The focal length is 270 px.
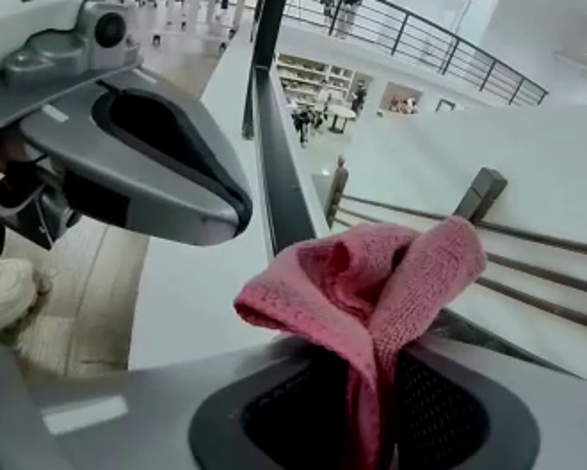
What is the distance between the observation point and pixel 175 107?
127mm

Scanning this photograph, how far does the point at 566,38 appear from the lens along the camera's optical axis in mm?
2994

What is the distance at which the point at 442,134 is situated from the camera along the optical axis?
171.5 centimetres

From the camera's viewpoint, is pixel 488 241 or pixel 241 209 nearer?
pixel 241 209

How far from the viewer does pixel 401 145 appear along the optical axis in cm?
224.8

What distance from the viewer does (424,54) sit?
12.805ft

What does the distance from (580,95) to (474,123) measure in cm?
628.0

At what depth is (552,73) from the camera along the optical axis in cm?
391.1

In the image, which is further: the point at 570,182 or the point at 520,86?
the point at 520,86

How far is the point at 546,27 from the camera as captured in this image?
3004mm

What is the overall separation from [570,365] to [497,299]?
54.1 centimetres

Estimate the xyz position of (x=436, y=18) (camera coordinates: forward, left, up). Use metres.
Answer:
(4.512, -3.077, 5.157)

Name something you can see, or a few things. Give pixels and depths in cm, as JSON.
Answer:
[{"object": "pink cloth", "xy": [367, 276], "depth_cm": 9.8}]

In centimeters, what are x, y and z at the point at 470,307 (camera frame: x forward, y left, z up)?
(143.6, -108.0, -49.4)

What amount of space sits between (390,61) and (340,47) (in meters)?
0.917

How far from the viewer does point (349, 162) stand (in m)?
3.400

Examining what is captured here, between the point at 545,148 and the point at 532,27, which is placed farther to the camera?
the point at 532,27

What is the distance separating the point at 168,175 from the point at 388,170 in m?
2.609
